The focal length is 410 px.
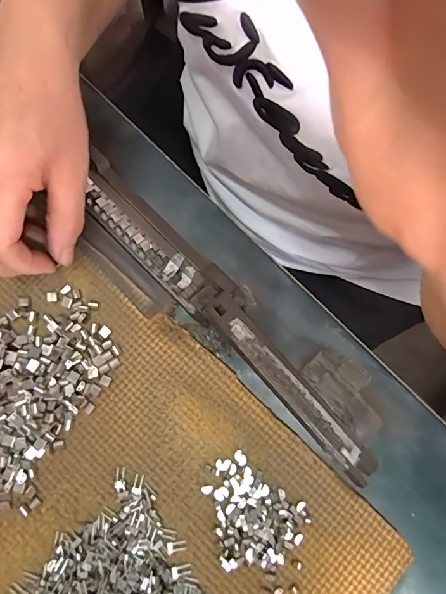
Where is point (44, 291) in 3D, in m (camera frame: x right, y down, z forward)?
(-0.121, -0.004, 0.276)

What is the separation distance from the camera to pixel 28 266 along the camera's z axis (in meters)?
0.240

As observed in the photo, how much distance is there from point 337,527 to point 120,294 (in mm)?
201

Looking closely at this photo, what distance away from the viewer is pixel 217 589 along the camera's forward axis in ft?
0.801

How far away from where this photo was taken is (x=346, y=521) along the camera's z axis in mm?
251

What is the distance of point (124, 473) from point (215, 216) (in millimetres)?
181

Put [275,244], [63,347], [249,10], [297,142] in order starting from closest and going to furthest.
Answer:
[249,10] → [297,142] → [63,347] → [275,244]

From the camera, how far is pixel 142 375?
0.265 metres

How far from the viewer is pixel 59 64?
229mm

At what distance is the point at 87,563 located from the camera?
9.50 inches

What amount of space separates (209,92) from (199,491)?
10.69 inches

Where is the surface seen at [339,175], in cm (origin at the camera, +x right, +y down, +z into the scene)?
(6.7, -7.0, 23.3)

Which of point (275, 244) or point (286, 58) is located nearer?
point (286, 58)

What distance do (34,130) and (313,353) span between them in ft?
0.699

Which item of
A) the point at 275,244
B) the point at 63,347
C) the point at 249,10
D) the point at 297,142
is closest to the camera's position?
the point at 249,10

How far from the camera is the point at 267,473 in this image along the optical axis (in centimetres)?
25.4

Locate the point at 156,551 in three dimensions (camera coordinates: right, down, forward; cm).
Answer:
(-4.0, 15.3, 24.6)

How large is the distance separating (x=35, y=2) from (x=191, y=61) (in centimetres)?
9.8

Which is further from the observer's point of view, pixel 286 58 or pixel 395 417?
pixel 395 417

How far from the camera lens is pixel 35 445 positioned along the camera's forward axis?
0.824 ft

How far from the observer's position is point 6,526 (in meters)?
0.250

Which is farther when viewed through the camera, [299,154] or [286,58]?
[299,154]

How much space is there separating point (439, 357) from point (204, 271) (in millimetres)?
928
